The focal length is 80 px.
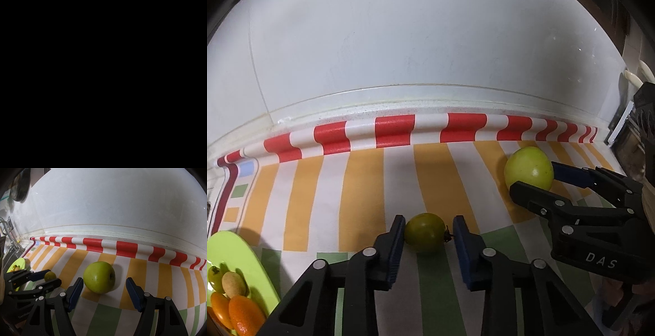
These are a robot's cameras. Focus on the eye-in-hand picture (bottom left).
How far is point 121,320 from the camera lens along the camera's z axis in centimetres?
8.8

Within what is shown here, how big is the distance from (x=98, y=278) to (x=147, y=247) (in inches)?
4.28

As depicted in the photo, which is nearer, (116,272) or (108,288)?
(108,288)

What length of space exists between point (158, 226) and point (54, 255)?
269 millimetres

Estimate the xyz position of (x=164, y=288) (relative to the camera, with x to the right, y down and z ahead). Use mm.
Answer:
(113, 60, 110)

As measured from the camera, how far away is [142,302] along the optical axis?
65 millimetres

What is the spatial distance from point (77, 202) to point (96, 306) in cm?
20.2

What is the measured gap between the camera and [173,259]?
131 millimetres

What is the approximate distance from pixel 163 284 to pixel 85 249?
19.8 cm

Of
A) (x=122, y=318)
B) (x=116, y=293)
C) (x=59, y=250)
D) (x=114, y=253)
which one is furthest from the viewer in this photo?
(x=59, y=250)

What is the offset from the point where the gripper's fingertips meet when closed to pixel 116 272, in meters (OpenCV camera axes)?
(0.021, -0.007, 0.020)

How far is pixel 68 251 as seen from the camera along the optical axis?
0.677 ft

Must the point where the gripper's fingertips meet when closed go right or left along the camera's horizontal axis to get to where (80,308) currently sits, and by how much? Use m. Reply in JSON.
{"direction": "left", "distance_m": 0.041}

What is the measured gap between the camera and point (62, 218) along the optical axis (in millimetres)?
175

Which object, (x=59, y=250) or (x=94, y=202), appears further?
(x=59, y=250)

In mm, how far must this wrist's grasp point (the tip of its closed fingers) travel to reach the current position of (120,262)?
54

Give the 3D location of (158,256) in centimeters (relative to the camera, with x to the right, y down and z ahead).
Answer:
(11.6, -0.1, 14.2)

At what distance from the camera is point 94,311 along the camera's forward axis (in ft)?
0.337

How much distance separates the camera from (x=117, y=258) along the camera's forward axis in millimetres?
174

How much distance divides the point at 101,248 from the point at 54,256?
141mm

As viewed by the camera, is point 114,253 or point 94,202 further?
point 114,253

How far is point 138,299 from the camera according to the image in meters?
0.069

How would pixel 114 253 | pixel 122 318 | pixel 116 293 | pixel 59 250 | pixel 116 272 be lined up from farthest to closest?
pixel 59 250
pixel 114 253
pixel 116 272
pixel 116 293
pixel 122 318

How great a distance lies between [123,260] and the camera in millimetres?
167

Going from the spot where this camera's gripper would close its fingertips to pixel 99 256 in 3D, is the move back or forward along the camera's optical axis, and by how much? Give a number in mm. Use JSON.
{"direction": "forward", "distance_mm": 53}

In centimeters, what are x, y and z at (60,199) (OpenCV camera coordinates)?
(-10.5, -13.8, 13.3)

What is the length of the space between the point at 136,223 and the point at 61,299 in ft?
0.553
